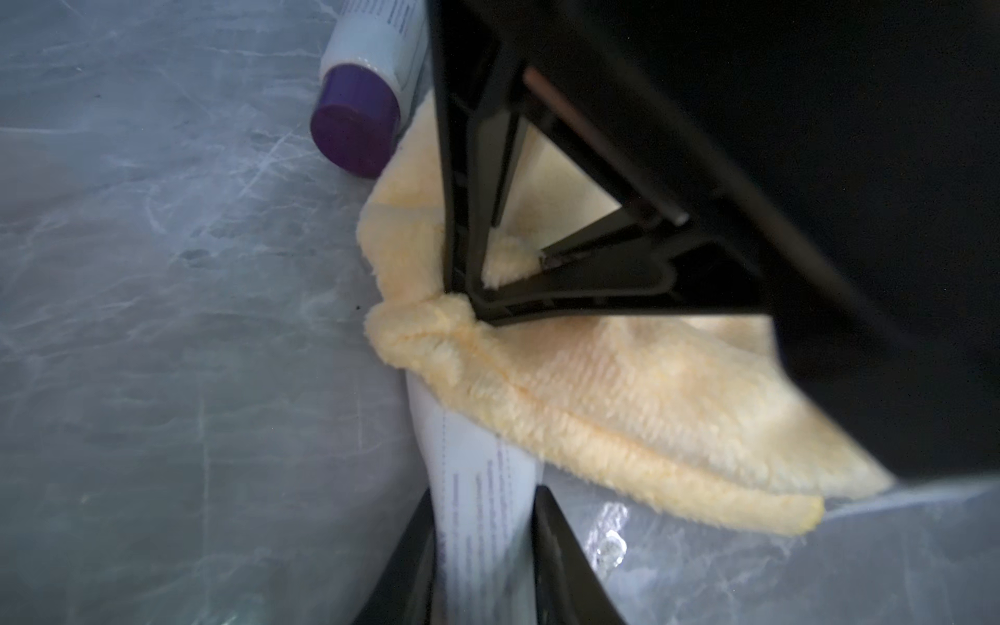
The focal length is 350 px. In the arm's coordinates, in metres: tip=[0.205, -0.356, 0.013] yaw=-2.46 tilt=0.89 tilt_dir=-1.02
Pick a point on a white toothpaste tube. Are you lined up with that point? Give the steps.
White toothpaste tube: at (476, 475)
Spot straight below the gripper: (492, 505)
Error right in the picture ~ -0.007 m
Error up in the picture ~ 0.007 m
Picture right, in the arm's axes = (cos(yaw), sin(yaw)) = (cos(-2.46), sin(-2.46)) = (-0.777, -0.630)
Picture up, in the arm's axes = (-sin(yaw), cos(yaw)) = (0.630, -0.777)
Move = error right * picture right + error up * picture up = -0.007 * (-0.777, -0.630) + 0.007 * (0.630, -0.777) = (0.010, -0.001) m
Target = tip + move = (0.205, -0.356) + (0.010, -0.001) = (0.215, -0.357) m
Distance to move = sqrt(0.010**2 + (-0.001)**2) = 0.010 m
Lined up (within 0.02 m)? 0.010 < 0.02, so yes
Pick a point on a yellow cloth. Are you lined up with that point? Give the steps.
Yellow cloth: at (621, 389)
Spot straight below the gripper: (492, 505)
Error right in the picture ~ 0.027 m
Error up in the picture ~ 0.025 m
Picture right, in the arm's axes = (cos(yaw), sin(yaw)) = (cos(-2.46), sin(-2.46)) = (-0.777, -0.630)
Picture up, in the arm's axes = (-sin(yaw), cos(yaw)) = (0.630, -0.777)
Move = error right * picture right + error up * picture up = 0.027 * (-0.777, -0.630) + 0.025 * (0.630, -0.777) = (-0.005, -0.036) m
Target = tip + move = (0.205, -0.356) + (-0.005, -0.036) = (0.200, -0.392) m
Distance to move = sqrt((-0.005)**2 + (-0.036)**2) = 0.036 m
Lined up (within 0.02 m)? 0.036 >= 0.02, so no
